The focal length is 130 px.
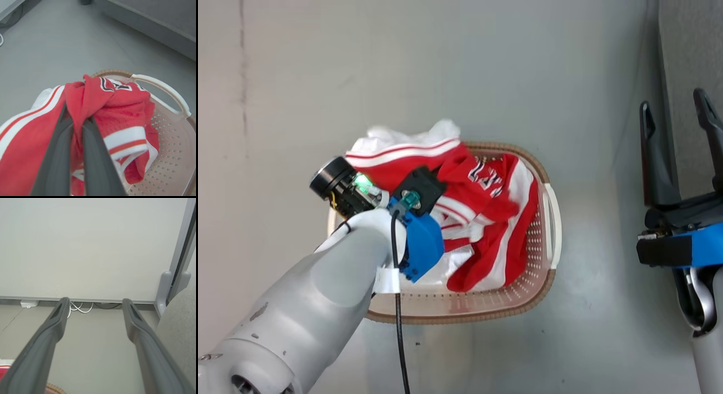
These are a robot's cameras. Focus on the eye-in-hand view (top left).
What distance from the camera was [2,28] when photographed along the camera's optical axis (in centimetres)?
49.1

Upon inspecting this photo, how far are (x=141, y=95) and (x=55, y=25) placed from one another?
52.6 cm

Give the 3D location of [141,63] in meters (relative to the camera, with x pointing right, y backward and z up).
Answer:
(0.141, -0.454, 0.112)

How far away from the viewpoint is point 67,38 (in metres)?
0.48

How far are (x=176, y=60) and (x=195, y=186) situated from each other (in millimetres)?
375

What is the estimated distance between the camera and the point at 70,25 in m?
0.51

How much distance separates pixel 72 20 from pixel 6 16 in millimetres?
272

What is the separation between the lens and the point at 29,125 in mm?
101

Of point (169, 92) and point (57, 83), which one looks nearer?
point (169, 92)

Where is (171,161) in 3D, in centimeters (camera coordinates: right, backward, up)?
(13.8, -27.1, -12.1)

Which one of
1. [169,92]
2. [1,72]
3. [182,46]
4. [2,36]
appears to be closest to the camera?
[169,92]

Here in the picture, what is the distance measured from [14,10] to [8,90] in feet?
1.16

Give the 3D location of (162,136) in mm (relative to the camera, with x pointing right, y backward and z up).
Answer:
(137, -304, -83)

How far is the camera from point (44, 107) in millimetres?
118

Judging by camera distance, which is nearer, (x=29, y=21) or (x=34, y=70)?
(x=34, y=70)

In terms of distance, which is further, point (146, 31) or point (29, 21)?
point (29, 21)

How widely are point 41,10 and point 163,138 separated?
64.1 cm

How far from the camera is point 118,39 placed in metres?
0.49

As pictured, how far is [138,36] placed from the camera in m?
0.49

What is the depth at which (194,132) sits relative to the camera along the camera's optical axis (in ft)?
0.77

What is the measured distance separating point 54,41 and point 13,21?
218 millimetres

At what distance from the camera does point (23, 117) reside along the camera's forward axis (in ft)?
0.34

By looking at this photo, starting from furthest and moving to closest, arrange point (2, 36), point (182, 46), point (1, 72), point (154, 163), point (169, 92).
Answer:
point (2, 36)
point (1, 72)
point (182, 46)
point (154, 163)
point (169, 92)
